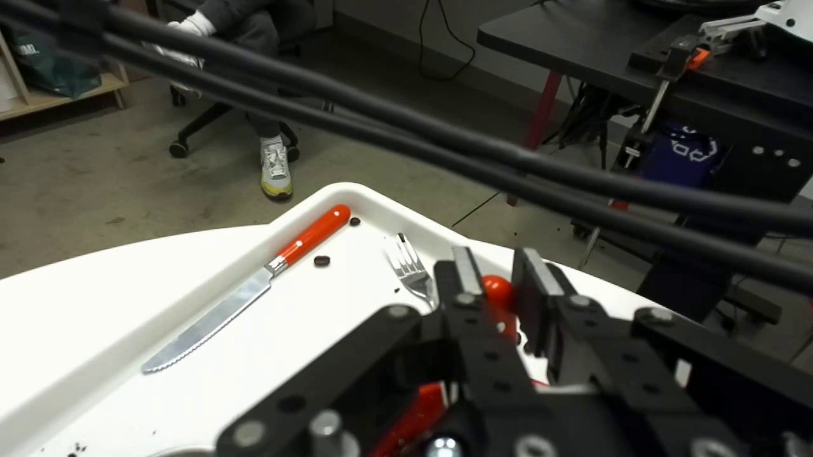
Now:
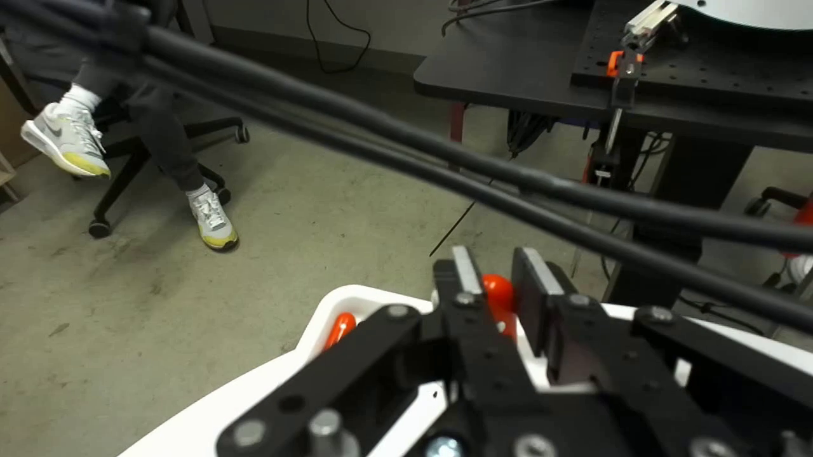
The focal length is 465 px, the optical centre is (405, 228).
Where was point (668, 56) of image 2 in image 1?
[739, 64]
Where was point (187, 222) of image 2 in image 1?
[254, 167]
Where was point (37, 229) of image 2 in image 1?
[129, 135]
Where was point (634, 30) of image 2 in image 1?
[708, 31]
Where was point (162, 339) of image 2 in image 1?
hidden
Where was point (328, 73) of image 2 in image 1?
[425, 77]
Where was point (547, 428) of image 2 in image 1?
on the gripper
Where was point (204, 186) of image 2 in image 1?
[278, 138]
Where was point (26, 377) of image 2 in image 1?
[74, 251]
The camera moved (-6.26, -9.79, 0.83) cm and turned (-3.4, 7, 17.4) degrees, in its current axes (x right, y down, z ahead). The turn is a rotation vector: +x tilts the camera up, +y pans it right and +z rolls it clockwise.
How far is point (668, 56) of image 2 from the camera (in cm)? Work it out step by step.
In image 1: (739, 64)
Lens distortion: small
Corrected for the turn = (739, 64) rotated by (3.4, -7, -17.4) degrees = (604, -36)
Parallax in y = -36 - 56 = -92 px
Pixels from centre = -36 - 228 = -264 px
Depth = (focal length · move down - pixels from centre · move ahead) / parallax = (465 · (-9.79) - (-264) · 0.83) / (-92) = (-4552.35 - (-219.12)) / (-92) = -4333.23 / (-92) = 47.1 cm
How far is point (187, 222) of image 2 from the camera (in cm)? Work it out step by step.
In image 1: (254, 167)
Lens distortion: small
Corrected for the turn = (254, 167) rotated by (3.4, -7, -17.4) degrees = (171, 195)
Parallax in y = 195 - 222 = -27 px
Pixels from centre = 195 - 228 = -33 px
Depth = (focal length · move down - pixels from centre · move ahead) / parallax = (465 · (-9.79) - (-33) · 0.83) / (-27) = (-4552.35 - (-27.39)) / (-27) = -4524.96 / (-27) = 167.6 cm
